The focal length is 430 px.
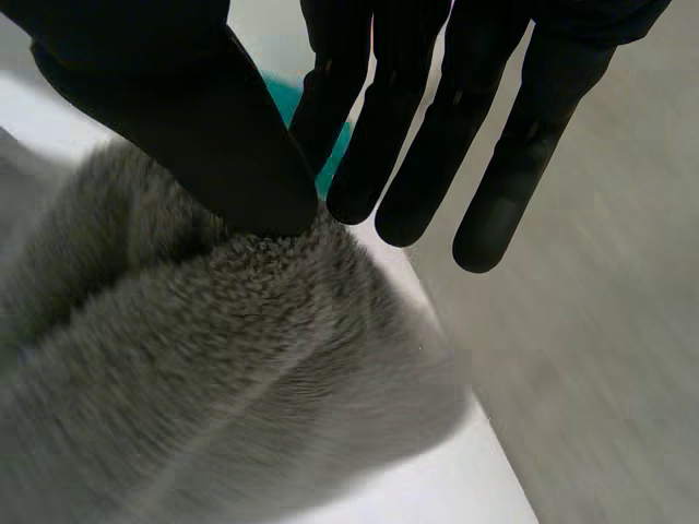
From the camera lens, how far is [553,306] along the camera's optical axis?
647mm

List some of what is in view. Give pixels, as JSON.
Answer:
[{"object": "towel", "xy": [197, 370]}]

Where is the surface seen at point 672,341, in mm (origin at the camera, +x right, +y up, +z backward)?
(421, -107, -550)

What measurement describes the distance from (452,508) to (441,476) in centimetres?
2.8

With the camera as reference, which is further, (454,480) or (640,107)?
(640,107)

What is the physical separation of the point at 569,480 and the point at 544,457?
1.52 inches

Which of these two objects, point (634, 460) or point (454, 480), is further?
point (634, 460)

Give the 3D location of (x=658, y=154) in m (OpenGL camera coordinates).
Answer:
(0.455, 0.152, -0.621)

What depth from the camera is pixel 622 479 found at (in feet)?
1.770

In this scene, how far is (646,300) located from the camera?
579 mm

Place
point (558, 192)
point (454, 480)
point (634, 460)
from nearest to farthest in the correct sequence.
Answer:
point (454, 480) → point (634, 460) → point (558, 192)

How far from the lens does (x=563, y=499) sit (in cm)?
56.9

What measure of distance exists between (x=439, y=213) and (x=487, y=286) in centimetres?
17.3

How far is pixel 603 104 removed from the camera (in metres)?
0.688

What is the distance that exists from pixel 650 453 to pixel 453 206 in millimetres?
467

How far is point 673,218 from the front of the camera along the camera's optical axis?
58.7cm

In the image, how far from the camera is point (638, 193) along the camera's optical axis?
2.038ft

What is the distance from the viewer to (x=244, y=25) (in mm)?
711
